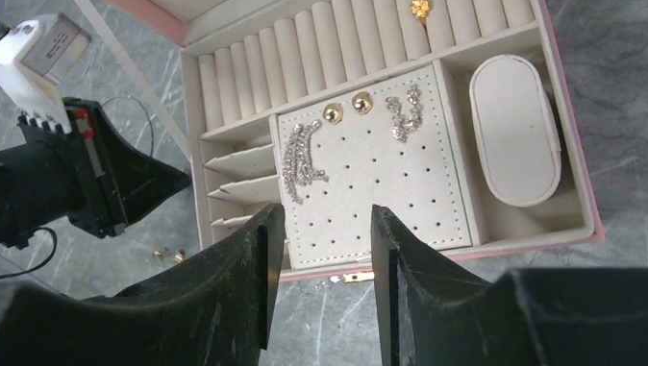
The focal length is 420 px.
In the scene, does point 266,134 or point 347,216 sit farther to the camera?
point 266,134

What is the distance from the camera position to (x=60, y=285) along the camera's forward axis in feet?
1.651

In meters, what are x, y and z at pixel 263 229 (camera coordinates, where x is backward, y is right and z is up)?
(-0.123, -0.017, -0.013)

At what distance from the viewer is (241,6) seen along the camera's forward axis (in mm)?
272

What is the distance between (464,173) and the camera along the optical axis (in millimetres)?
203

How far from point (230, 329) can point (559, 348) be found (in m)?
0.069

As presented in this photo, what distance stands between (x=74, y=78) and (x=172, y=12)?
0.287 meters

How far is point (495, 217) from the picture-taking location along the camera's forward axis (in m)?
0.204

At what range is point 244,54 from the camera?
289mm

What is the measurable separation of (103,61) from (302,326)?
369 mm

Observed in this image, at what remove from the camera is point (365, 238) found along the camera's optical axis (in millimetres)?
228

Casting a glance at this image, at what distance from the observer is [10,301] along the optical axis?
35 millimetres

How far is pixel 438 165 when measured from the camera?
0.211 meters

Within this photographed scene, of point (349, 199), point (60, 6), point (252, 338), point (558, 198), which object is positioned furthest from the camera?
point (60, 6)

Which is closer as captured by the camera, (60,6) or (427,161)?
(427,161)

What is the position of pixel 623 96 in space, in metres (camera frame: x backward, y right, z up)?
(-0.234, 0.177, 0.051)

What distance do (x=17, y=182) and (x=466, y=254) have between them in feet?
0.903

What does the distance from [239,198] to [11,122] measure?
464mm

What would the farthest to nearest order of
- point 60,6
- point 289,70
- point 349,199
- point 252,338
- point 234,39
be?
point 60,6 → point 234,39 → point 289,70 → point 349,199 → point 252,338

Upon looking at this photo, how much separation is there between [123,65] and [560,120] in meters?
0.246

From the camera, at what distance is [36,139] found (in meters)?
0.300

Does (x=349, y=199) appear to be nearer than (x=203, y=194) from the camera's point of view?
Yes

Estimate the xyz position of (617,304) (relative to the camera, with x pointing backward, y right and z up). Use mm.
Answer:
(-32, 23, -10)
